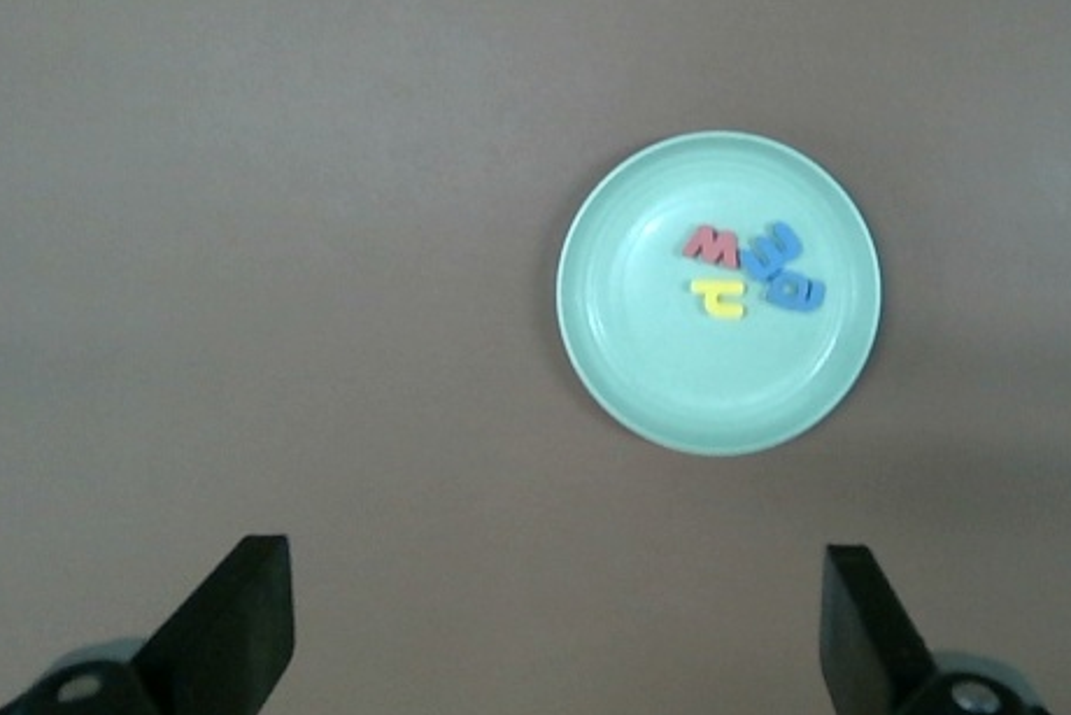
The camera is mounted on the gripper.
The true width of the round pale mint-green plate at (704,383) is 19.9 cm.
